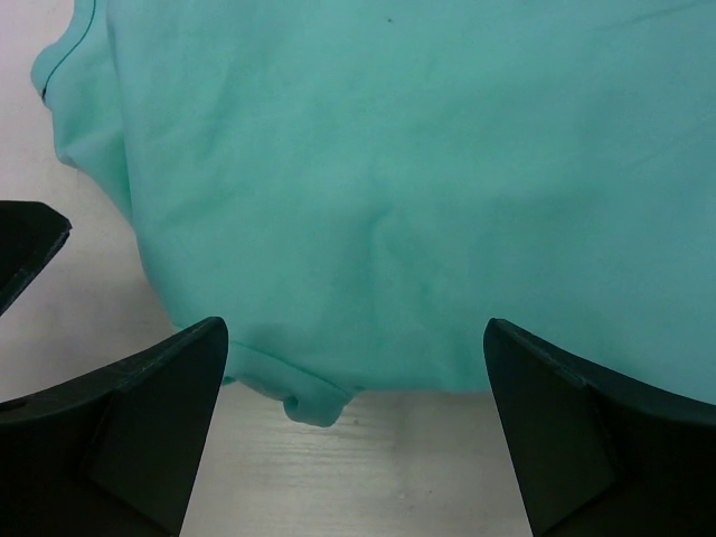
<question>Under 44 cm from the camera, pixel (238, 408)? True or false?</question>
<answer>True.</answer>
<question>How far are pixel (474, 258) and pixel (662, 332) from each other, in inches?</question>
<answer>3.3 in.</answer>
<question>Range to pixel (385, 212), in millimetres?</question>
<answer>209 mm.</answer>
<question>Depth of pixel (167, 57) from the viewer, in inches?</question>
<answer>9.0 in.</answer>
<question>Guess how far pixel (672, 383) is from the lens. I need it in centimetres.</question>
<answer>18.4 cm.</answer>
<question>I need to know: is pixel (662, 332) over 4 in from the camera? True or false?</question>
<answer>True.</answer>
